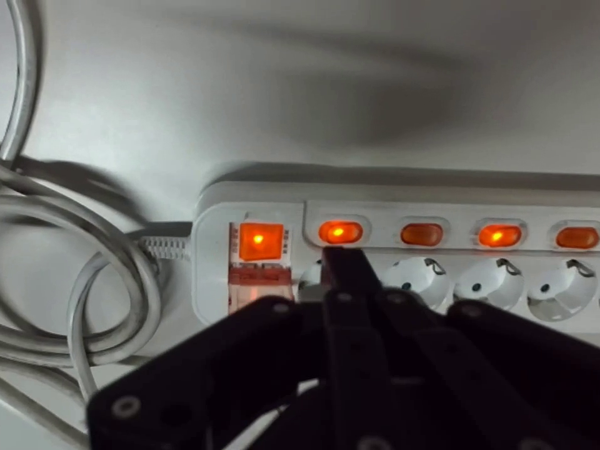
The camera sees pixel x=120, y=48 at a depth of 21.9 cm.
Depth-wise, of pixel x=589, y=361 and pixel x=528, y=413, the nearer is pixel x=528, y=413.
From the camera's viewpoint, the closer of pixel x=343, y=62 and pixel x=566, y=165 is pixel x=343, y=62.
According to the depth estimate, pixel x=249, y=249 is 23.1 cm from the camera.
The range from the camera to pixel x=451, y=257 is 24.7 cm.
